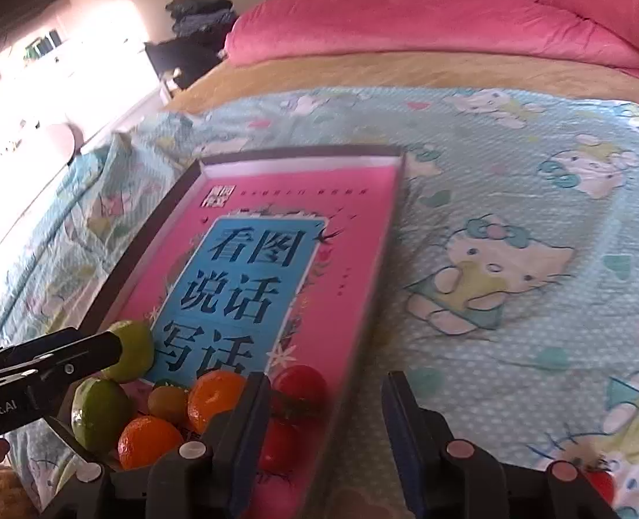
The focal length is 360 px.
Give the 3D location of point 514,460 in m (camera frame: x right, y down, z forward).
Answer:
(0.101, 0.102, 0.143)

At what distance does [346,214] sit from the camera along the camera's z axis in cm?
28.2

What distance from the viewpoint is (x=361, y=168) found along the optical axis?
306 mm

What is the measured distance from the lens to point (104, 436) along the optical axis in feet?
0.59

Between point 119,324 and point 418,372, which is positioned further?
point 119,324

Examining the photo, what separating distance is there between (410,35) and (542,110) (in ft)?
1.09

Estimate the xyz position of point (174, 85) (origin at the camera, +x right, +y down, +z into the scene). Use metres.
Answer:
(-0.676, -0.822, 1.430)

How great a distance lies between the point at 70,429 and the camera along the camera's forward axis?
0.21 metres

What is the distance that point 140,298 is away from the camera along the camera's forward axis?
0.927 ft

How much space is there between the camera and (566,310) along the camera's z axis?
0.19 metres

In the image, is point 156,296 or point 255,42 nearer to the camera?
point 156,296

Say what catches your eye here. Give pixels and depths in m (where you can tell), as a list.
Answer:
- Hello Kitty sheet [536, 290]: 0.202 m
- tomato [602, 485]
- pink duvet [507, 11]: 0.481 m

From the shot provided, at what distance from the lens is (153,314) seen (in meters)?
0.27

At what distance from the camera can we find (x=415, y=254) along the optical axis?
0.813 ft

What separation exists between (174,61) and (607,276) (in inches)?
69.74

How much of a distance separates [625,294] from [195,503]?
0.881ft

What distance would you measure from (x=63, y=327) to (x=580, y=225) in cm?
47.7
